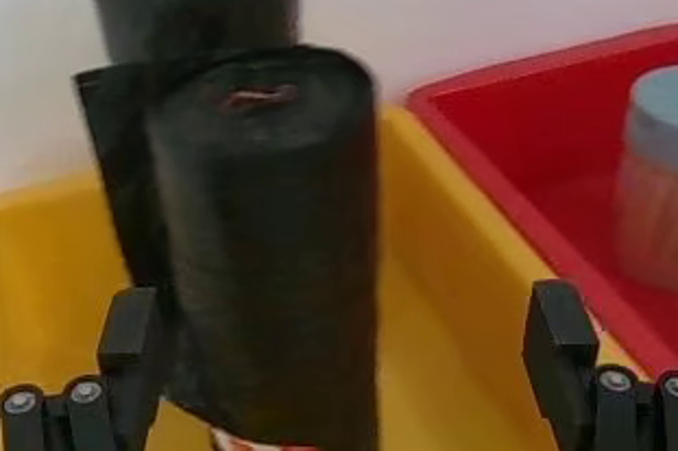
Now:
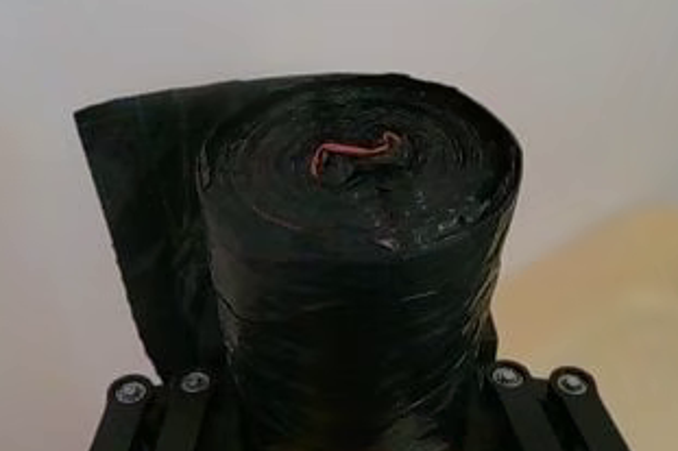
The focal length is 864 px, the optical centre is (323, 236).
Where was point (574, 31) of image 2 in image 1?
out of view
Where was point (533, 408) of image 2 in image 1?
on the gripper
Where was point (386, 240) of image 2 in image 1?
moved
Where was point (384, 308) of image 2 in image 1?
on the gripper
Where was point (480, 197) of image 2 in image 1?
on the gripper
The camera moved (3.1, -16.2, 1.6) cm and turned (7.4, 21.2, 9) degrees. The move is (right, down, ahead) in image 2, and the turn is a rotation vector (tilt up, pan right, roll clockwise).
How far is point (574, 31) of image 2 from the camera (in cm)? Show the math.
Same point in image 1: out of view, so can't triangulate
Estimated depth ≈ 49.2 cm
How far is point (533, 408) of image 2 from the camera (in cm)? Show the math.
Same point in image 1: it moves with the camera, so can't triangulate
Estimated depth ≈ 14.5 cm
